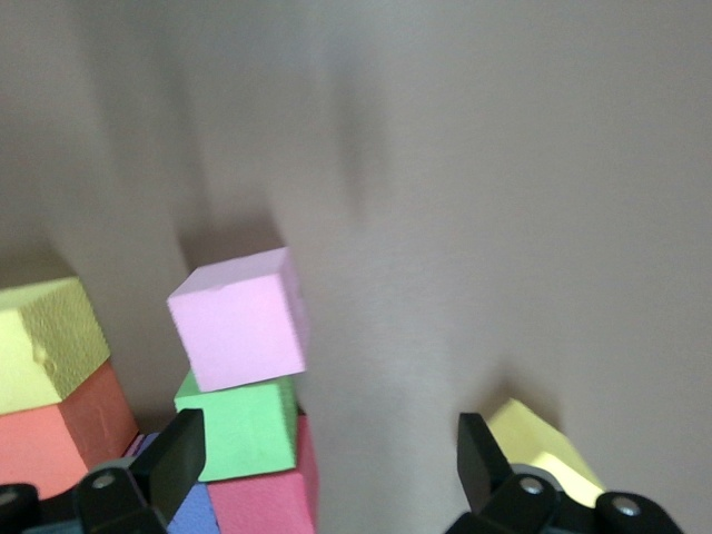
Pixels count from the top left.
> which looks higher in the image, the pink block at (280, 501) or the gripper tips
The gripper tips are higher in the image.
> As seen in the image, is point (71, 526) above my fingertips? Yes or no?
No.
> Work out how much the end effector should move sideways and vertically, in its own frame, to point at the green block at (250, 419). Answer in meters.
The in-plane displacement from the gripper axis to the green block at (250, 419) amounts to 0.052 m left and 0.030 m down.
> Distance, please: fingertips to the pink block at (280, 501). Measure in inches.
About 5.2 in straight-line.
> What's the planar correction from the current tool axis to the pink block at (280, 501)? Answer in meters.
To line the gripper up with the pink block at (280, 501) in its own frame, it should move 0.038 m left and 0.087 m down.
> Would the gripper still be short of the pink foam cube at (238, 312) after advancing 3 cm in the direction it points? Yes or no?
yes
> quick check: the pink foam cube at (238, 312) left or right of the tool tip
Pretty sure it's left.
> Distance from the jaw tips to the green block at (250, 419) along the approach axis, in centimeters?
The green block at (250, 419) is 7.9 cm ahead.
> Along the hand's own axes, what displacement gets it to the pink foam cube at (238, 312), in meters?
Move 0.054 m left, 0.035 m up and 0.067 m forward.
